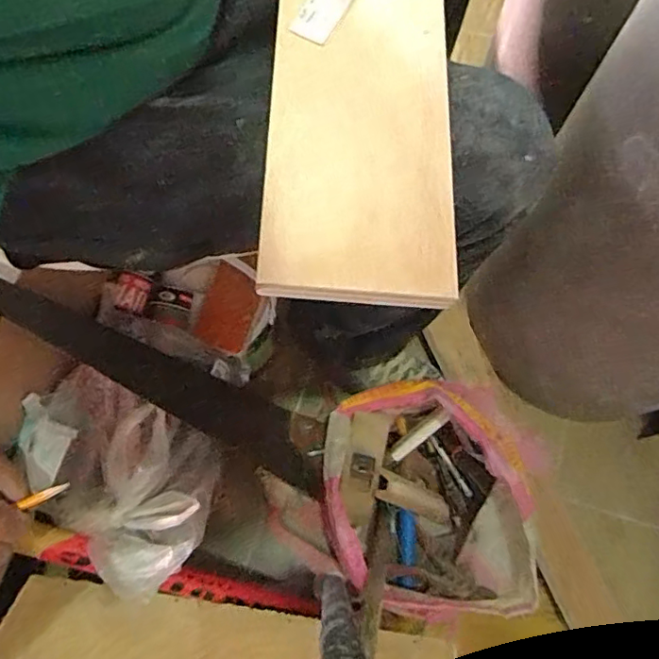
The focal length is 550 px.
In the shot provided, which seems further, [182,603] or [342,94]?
[182,603]

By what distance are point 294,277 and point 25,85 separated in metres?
0.185

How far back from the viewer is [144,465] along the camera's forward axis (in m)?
0.535

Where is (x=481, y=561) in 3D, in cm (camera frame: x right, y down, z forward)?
(19.2, 29.1, 69.6)

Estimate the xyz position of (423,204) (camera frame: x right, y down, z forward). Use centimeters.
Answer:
(5.9, -7.8, 34.7)

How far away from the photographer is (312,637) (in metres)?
0.584

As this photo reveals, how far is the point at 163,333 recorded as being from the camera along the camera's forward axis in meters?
0.613

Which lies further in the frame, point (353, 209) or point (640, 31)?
point (640, 31)

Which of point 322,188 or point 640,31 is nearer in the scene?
point 322,188

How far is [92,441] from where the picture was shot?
1.845 feet

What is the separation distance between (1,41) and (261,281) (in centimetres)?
17.3

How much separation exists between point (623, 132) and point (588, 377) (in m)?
0.342

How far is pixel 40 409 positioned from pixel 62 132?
32.7 cm

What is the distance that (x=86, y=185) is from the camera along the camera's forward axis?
372 millimetres

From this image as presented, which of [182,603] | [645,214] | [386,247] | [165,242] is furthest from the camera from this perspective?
[182,603]

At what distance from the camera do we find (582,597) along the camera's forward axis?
78.3 cm

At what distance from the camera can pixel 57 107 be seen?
0.330 meters

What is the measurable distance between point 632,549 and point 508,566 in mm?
294

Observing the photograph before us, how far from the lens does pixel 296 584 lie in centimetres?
77.7

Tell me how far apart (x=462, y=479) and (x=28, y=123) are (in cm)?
68.8

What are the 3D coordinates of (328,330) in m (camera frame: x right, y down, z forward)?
(-0.002, 0.002, 0.710)

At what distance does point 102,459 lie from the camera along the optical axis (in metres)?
0.554

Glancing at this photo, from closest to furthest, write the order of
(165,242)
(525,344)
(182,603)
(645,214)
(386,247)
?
(386,247)
(165,242)
(645,214)
(182,603)
(525,344)
